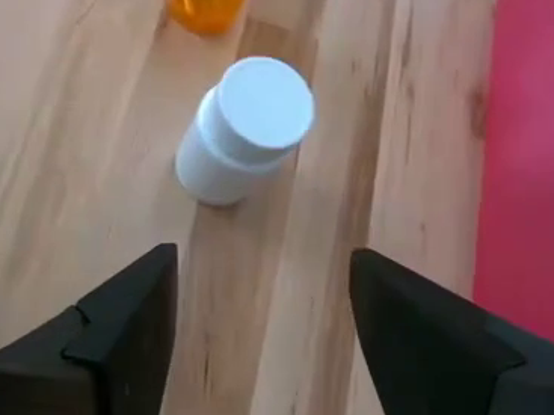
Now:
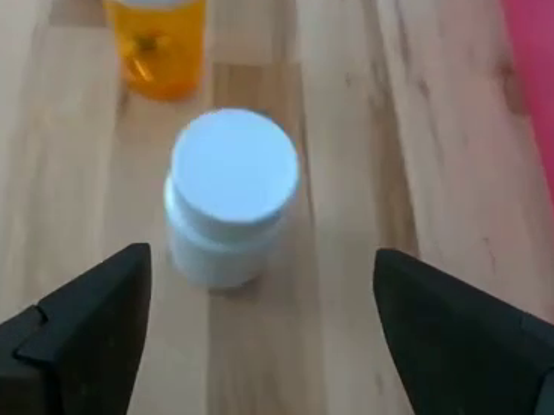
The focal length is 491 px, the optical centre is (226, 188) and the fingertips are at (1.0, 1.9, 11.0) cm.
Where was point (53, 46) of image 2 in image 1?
out of view
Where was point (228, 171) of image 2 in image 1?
[261, 106]
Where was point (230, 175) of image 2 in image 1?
[262, 109]
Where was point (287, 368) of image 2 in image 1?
[245, 279]
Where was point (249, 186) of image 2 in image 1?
[275, 121]
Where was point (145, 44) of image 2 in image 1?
out of view
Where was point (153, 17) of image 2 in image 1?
out of view
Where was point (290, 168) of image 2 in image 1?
[307, 118]
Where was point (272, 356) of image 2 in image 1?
[235, 267]
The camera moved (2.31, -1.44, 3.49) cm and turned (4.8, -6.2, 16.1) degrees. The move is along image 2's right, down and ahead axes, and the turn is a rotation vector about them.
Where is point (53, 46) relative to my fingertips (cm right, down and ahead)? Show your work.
Same point in image 1: out of view, so can't triangulate
Depth ≈ 23.6 cm
Right of the camera = (x − centre x) × depth ÷ focal length = (53 − 226) × 23.6 ÷ 491 = -8.3 cm
Down from the camera = (y − centre y) × depth ÷ focal length = (46 − 188) × 23.6 ÷ 491 = -6.8 cm
Offset = (right, down, depth) − fingertips = (-8.3, -6.8, 23.6) − (1.0, 1.9, 11.0) = (-9.3, -8.7, 12.6) cm
Between the fingers? no
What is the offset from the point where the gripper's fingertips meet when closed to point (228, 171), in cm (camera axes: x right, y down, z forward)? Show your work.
Same point in image 1: (261, 106)
Lens distortion: small
Corrected for the turn = (261, 106) rotated by (-4.8, 6.2, -16.1) degrees = (295, 133)
Parallax in x = 295 − 228 = 67 px
Pixels from centre = 295 − 226 = 69 px
Depth = (focal length × move right − pixels from centre × move ahead) ÷ parallax = (491 × 2.31 − 69 × 3.49) ÷ 67 = (1134.21 − 240.81) ÷ 67 = 893.4 ÷ 67 = 13.3 cm
Right of the camera = (x − centre x) × depth ÷ focal length = (228 − 226) × 13.3 ÷ 491 = 0.1 cm
Down from the camera = (y − centre y) × depth ÷ focal length = (171 − 188) × 13.3 ÷ 491 = -0.5 cm
Offset = (right, down, depth) − fingertips = (0.1, -0.5, 13.3) − (1.0, 1.9, 11.0) = (-0.9, -2.4, 2.3) cm
Between the fingers? no
